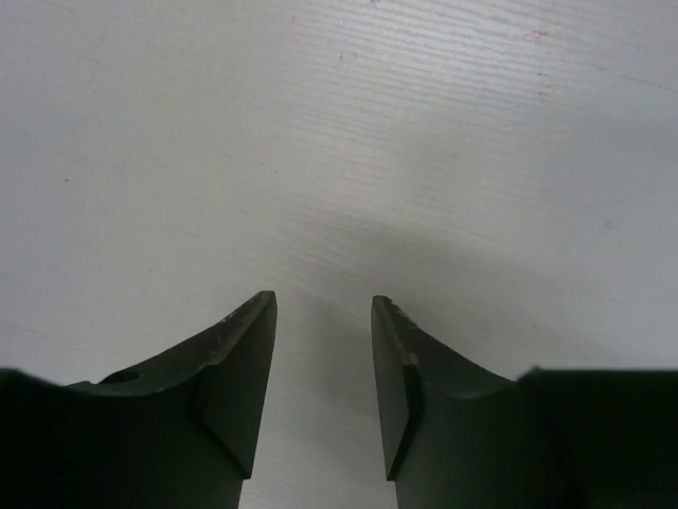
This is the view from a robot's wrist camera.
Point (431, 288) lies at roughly 0.183 m from the camera.
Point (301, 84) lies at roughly 0.174 m from the camera.
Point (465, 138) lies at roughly 0.166 m from the camera.
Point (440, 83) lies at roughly 0.163 m from the camera.
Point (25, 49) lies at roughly 0.197 m from the camera.
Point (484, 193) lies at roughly 0.169 m from the camera.
